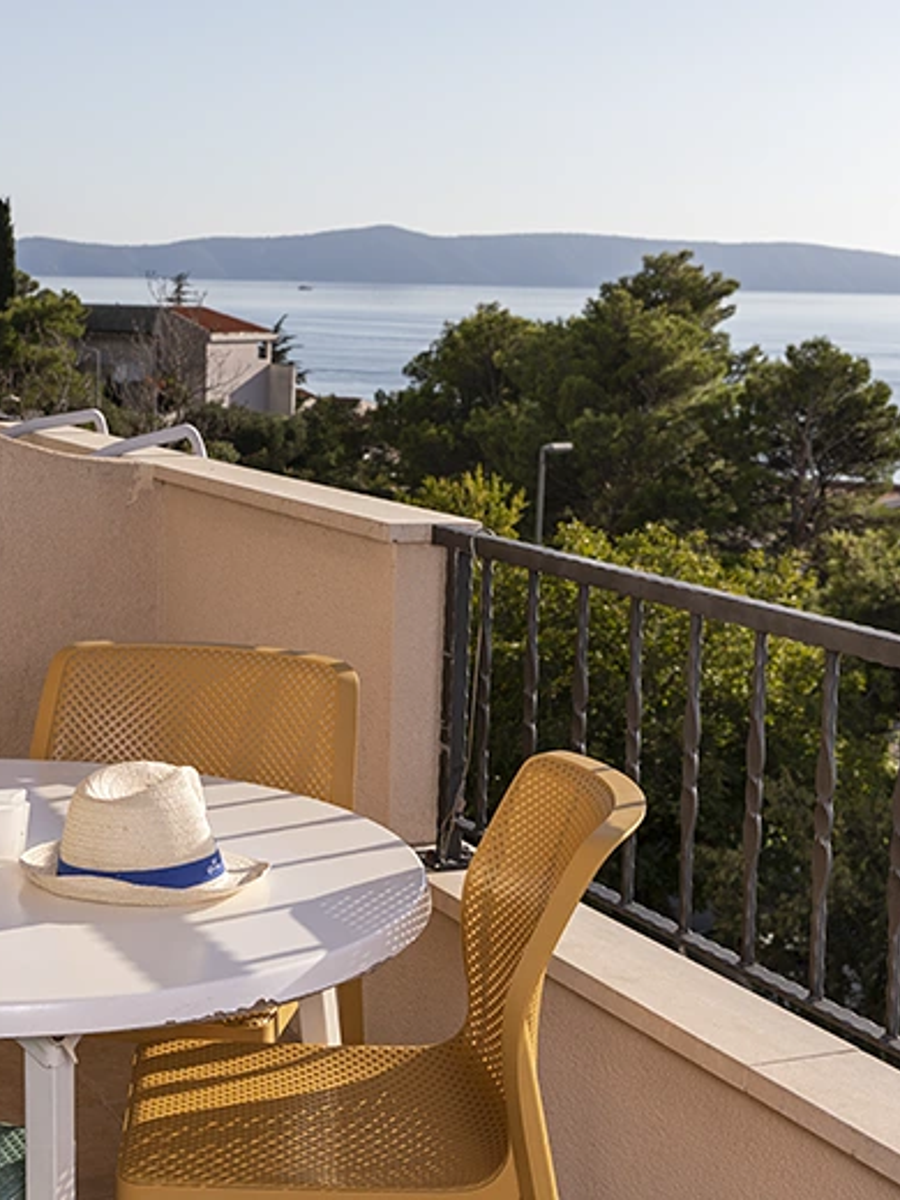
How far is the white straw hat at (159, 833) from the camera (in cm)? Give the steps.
Endpoints: (21, 864), (268, 864)
Actual span ~ 26.2 cm
Span in the image = 268 - 21 = 247 px
Focal length ~ 1810 px
Depth = focal length * actual span / span in the image = 1810 * 26.2 / 247 = 192.0 cm
